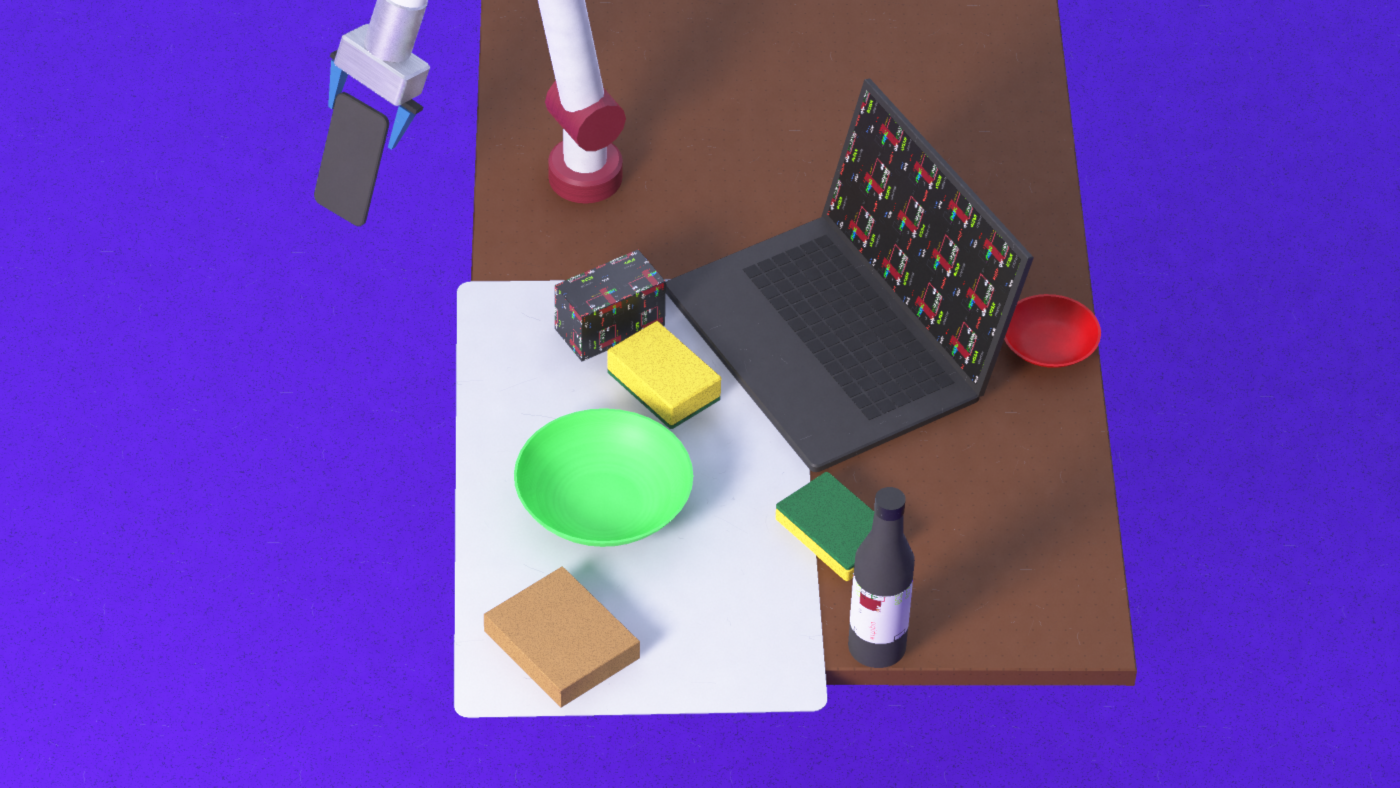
nearer the camera? the point at (x=1172, y=91) or the bottle at (x=882, y=586) Answer: bottle at (x=882, y=586)
nearer the camera? the sponge at (x=827, y=521) or the point at (x=266, y=576) Answer: sponge at (x=827, y=521)
Let me know the depth of the bowl at (x=1052, y=331). Use meters. Number only. Answer: 4.17
What distance separates the laptop at (x=865, y=298) from the camera, in meters? Number only. Answer: 4.19
